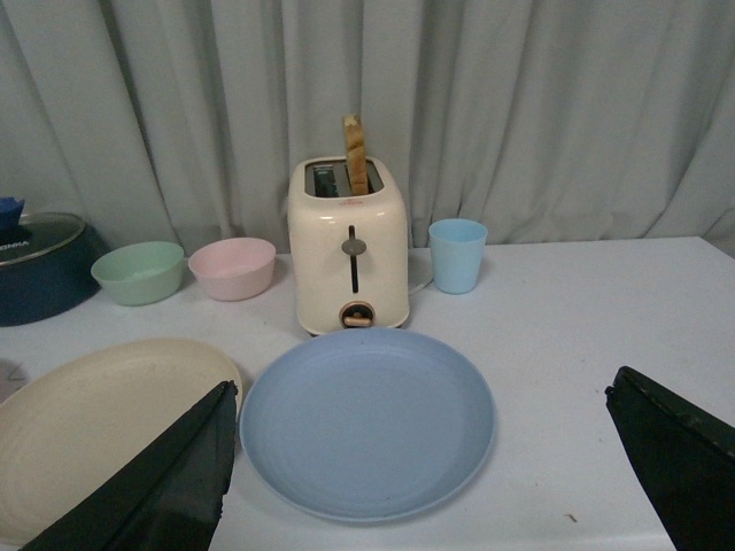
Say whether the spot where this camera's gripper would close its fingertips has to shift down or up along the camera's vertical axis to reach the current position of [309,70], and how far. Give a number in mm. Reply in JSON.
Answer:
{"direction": "up", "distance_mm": 290}

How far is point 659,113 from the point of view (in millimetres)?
644

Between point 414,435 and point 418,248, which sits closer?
point 414,435

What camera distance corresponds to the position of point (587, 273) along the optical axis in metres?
0.670

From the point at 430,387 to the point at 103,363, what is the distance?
0.353 m

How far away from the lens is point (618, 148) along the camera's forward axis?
0.663 meters

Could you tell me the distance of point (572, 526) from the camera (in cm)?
33.4

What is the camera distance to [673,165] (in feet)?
2.276

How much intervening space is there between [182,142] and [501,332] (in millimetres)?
500

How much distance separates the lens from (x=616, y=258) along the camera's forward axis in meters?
0.713

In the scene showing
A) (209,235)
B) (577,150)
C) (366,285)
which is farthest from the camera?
(209,235)

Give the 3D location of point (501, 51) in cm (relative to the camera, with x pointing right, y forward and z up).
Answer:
(16.7, 56.9, 28.9)

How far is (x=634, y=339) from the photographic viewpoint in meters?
0.534

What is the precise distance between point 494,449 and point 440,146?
41.8cm

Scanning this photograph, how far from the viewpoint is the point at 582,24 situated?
1.883 feet

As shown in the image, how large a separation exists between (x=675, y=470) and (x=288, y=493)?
12.80 inches

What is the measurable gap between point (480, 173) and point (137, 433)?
535mm

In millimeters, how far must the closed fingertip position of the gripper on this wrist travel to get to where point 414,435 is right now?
329

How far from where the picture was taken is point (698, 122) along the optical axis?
658 millimetres

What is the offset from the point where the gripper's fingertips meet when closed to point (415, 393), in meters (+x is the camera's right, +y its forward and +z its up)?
(0.039, 0.352, -0.088)

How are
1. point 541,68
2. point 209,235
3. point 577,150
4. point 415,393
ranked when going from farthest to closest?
point 209,235
point 577,150
point 541,68
point 415,393

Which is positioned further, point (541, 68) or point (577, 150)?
point (577, 150)

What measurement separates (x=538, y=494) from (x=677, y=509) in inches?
12.41

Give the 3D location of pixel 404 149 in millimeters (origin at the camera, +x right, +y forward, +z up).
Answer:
(50, 616, 177)

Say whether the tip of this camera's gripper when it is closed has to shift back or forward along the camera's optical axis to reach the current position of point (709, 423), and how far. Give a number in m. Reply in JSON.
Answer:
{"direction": "back", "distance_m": 0.024}

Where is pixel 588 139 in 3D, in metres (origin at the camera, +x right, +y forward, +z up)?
(0.319, 0.656, 0.205)

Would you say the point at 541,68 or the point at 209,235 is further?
the point at 209,235
